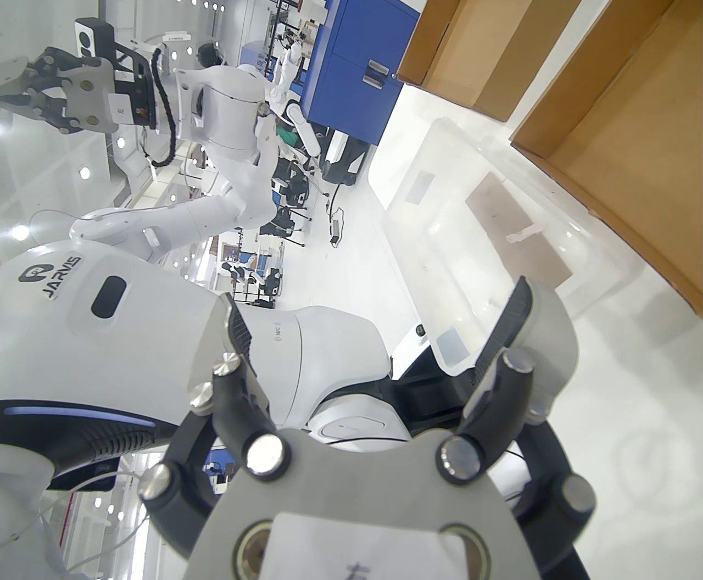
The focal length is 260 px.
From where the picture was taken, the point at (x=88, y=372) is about 261 millimetres away.
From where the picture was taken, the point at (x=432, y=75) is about 549 millimetres away.
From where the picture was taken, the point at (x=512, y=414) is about 64 millimetres away.
